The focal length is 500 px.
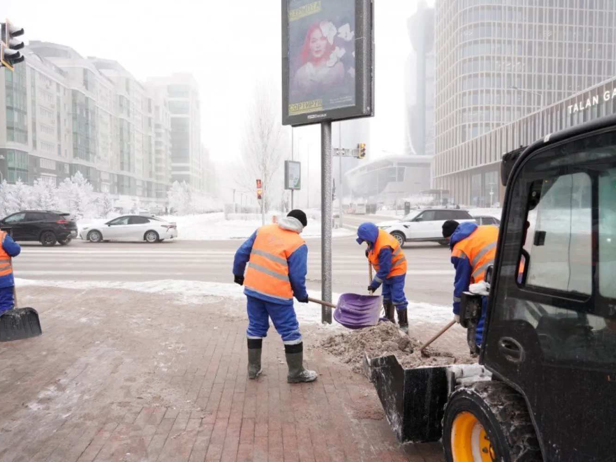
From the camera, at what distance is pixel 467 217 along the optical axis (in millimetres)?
21103

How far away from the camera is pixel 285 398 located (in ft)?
14.0

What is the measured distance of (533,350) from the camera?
2.20m

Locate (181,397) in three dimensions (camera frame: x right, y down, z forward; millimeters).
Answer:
(-1085, 1432, 4242)

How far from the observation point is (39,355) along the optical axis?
5.36m

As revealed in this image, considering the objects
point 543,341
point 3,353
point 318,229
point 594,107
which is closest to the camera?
point 543,341

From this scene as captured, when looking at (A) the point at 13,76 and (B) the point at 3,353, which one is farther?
(A) the point at 13,76

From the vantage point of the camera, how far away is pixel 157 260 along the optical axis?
15809 mm

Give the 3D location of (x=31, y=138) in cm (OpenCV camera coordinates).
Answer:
(-3983, -1327, 7056)

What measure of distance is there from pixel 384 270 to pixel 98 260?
39.3ft

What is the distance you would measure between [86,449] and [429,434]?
2274 mm

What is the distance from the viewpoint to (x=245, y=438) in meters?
3.50

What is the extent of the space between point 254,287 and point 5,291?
374 centimetres

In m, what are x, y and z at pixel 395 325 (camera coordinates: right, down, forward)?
(1.00, 1.09, 5.72)

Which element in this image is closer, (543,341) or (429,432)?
(543,341)

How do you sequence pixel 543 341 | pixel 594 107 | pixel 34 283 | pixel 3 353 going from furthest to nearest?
1. pixel 594 107
2. pixel 34 283
3. pixel 3 353
4. pixel 543 341

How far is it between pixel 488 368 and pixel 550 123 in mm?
64910

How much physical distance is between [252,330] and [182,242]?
67.0ft

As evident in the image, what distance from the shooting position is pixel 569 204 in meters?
2.11

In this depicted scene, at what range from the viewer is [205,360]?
528 centimetres

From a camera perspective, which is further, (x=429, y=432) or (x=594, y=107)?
(x=594, y=107)

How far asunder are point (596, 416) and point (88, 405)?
3699mm

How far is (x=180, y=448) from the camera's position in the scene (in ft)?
11.0
